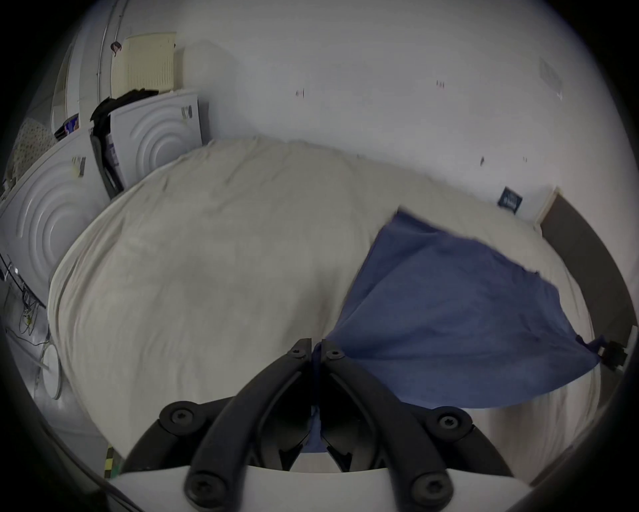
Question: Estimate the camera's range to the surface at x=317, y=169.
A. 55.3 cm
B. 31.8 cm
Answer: A

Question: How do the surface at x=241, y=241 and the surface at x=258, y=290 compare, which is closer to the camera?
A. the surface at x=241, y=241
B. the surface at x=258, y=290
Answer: B

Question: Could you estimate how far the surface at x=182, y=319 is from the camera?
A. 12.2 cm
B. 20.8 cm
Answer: B

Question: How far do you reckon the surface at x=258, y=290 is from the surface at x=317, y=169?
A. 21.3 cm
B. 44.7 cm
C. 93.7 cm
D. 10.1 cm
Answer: B

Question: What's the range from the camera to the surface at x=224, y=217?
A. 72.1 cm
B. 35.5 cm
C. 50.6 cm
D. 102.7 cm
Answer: B

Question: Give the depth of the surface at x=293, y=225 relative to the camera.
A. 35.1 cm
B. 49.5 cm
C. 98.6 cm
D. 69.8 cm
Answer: A

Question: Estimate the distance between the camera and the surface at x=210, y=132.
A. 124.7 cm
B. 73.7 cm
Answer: B

